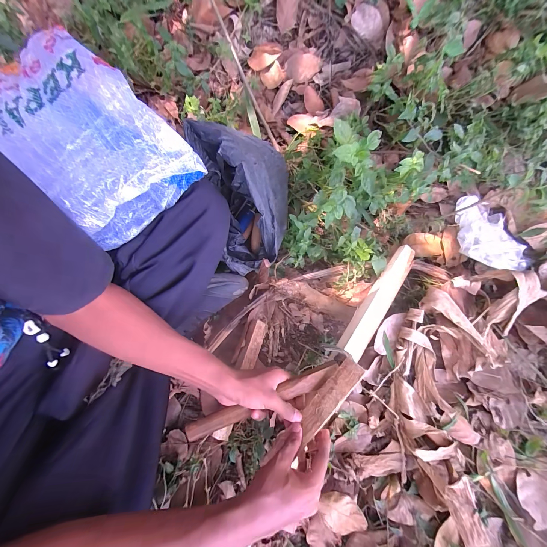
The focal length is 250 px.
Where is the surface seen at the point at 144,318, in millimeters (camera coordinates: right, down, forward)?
(-177, 61, 339)

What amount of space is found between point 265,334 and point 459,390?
1.260 ft

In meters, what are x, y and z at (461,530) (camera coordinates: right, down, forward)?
(0.287, 0.392, 0.378)

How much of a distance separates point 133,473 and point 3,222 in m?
0.332

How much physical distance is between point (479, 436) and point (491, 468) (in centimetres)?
4.5

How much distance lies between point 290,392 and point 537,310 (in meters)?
0.535

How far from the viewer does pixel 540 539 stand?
37.9 cm

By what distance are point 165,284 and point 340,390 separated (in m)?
0.306

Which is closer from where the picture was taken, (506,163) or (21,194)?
(21,194)

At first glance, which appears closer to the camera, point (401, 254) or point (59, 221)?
point (59, 221)

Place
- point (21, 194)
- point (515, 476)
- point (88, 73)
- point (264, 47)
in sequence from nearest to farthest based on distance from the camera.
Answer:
point (21, 194) → point (88, 73) → point (515, 476) → point (264, 47)

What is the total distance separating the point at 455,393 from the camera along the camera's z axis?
46.8 cm

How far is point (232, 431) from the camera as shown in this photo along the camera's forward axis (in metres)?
0.439

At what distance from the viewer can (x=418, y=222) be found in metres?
0.578

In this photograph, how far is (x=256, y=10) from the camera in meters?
0.615

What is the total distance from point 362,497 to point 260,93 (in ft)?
2.889

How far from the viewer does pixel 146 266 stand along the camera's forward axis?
357mm

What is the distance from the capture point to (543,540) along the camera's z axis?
379 mm

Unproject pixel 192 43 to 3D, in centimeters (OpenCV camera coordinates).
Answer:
(-20.0, -57.3, 61.7)

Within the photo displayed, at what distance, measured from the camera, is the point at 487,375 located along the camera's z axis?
0.465 m

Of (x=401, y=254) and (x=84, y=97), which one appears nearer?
(x=84, y=97)

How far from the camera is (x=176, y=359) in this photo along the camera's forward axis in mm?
345

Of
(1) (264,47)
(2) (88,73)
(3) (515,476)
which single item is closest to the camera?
(2) (88,73)
